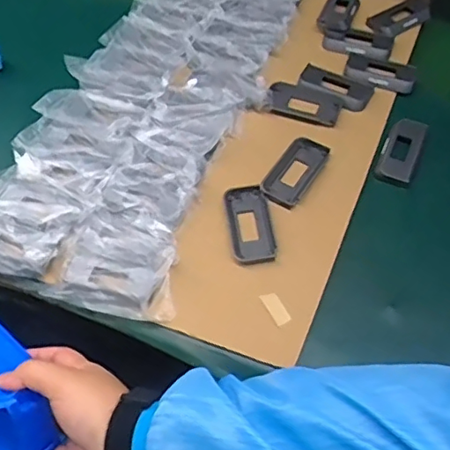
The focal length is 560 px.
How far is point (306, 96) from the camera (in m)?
0.559
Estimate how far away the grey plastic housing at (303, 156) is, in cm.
52.0
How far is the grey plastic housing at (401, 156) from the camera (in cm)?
53.8
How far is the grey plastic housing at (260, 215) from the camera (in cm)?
49.0
